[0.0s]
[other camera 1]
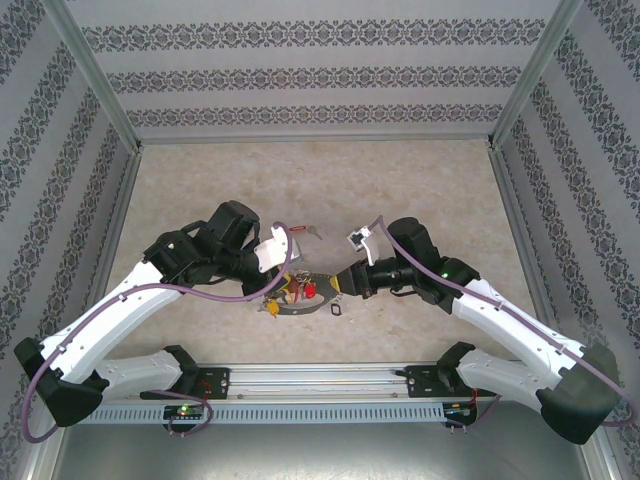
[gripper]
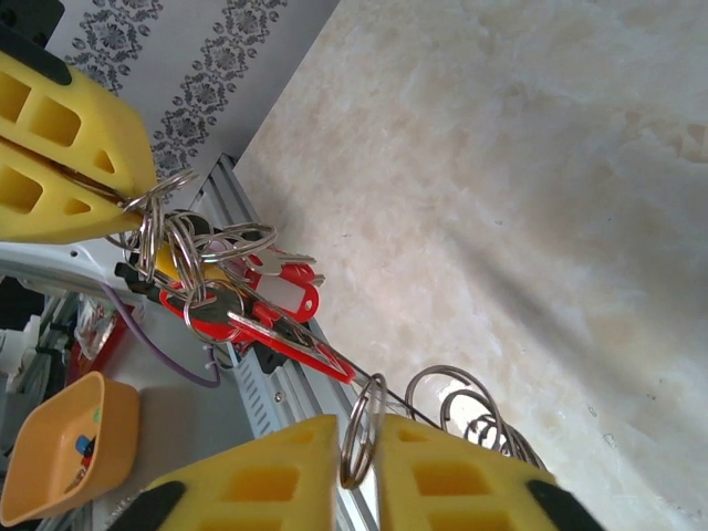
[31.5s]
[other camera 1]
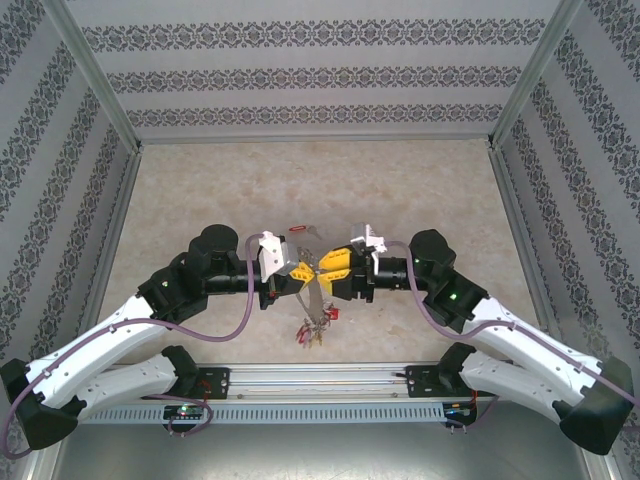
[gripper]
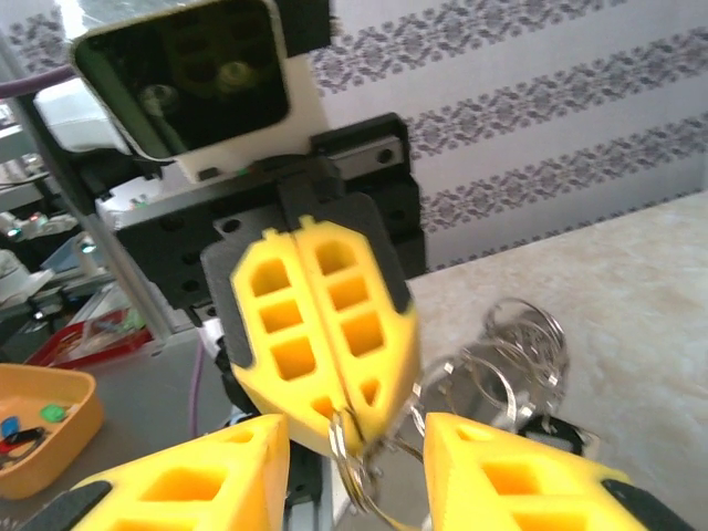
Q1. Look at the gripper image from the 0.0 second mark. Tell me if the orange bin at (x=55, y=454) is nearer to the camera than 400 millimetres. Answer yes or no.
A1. no

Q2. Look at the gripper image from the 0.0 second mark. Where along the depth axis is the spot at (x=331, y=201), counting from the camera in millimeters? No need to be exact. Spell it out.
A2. four hundred sixty millimetres

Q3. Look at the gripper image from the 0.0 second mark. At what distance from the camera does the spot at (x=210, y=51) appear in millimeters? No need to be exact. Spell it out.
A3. six hundred sixteen millimetres

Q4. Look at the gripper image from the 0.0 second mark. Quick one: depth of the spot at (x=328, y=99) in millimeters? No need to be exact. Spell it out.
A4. five hundred thirty millimetres

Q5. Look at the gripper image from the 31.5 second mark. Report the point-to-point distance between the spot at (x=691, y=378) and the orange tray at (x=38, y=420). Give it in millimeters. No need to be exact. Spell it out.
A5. eight hundred twenty-seven millimetres

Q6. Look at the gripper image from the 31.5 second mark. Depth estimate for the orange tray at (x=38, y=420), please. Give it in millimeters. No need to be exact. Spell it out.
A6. six hundred thirty-one millimetres

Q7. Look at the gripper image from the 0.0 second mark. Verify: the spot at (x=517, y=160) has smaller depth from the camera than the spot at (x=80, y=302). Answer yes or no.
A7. yes

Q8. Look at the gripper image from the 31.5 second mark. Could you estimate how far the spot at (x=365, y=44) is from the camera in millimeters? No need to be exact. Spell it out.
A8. six hundred thirteen millimetres

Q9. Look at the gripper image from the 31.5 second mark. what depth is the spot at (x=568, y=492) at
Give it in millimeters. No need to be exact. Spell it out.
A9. sixty-one millimetres

